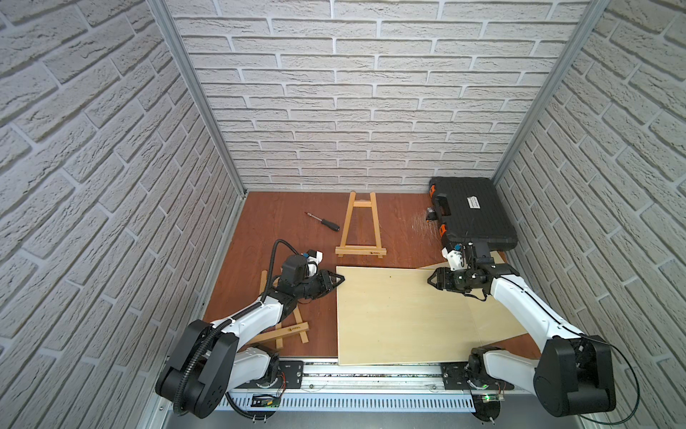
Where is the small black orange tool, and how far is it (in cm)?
(431, 215), 113.1 cm
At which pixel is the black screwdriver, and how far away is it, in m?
(332, 226), 1.090 m
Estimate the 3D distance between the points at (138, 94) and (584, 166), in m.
1.229
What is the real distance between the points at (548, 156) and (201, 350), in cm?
112.0
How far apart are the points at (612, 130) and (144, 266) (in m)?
1.272
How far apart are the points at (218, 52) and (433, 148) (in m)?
0.845
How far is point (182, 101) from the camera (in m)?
0.834
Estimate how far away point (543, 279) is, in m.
0.913
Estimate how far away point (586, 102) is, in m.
0.748
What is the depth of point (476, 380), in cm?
68.3
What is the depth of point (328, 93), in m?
0.914
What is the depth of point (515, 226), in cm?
103.9
